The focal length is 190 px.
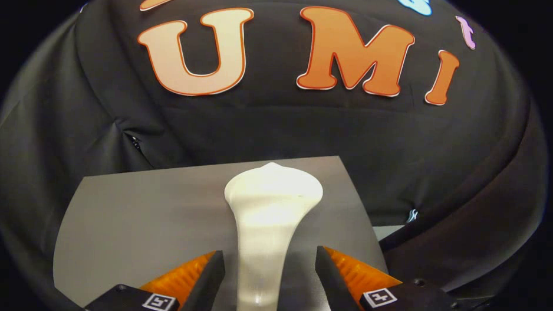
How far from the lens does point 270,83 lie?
54.4 centimetres

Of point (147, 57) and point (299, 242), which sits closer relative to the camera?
point (299, 242)

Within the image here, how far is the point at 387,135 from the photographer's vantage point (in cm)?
59.8

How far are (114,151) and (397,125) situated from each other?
1.096m

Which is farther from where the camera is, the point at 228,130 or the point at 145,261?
the point at 228,130

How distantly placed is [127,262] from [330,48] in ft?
2.145

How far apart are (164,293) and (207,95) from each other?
0.637 m

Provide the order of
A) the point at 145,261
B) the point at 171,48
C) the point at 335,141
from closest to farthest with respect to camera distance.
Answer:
the point at 145,261, the point at 171,48, the point at 335,141

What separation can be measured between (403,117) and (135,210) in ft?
2.466

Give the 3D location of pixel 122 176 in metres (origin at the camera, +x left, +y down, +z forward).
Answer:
(0.245, 0.031, 0.226)

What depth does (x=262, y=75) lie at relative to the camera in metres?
0.527

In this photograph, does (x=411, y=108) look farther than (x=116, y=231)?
Yes

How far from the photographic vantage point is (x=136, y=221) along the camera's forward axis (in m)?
0.163

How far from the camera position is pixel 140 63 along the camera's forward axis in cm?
45.3

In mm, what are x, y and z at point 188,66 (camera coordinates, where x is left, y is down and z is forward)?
(275, -339, 500)

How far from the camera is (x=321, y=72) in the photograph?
497 millimetres

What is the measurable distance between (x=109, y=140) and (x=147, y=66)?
0.371 metres

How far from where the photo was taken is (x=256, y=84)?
21.62 inches

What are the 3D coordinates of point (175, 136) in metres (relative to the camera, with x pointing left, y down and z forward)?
(0.422, -0.103, 0.722)

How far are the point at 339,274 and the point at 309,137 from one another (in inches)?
23.33

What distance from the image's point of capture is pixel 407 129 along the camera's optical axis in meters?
0.564

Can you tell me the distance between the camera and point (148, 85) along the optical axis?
536 mm

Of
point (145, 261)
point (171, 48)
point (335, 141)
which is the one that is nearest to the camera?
point (145, 261)
